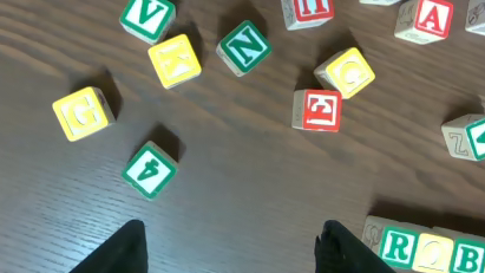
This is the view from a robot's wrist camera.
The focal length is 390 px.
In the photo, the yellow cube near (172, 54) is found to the left of the gripper.
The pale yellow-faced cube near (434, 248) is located 27.0 cm from the end effector's fingertips.
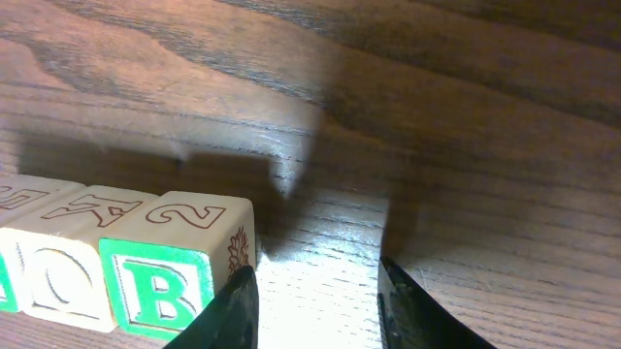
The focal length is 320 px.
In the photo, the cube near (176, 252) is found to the left of the gripper.
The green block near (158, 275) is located 4.1 cm from the end effector's fingertips.
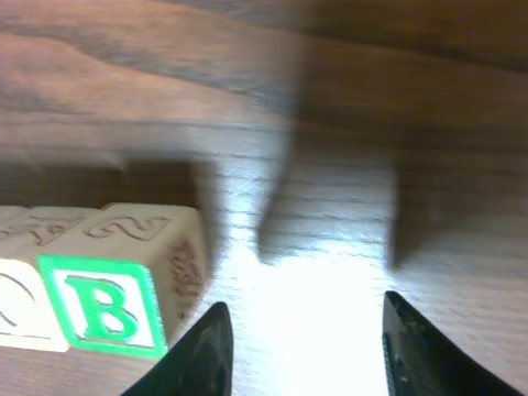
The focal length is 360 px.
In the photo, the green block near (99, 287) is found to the left of the gripper.
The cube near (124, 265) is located 4.5 cm from the end effector's fingertips.
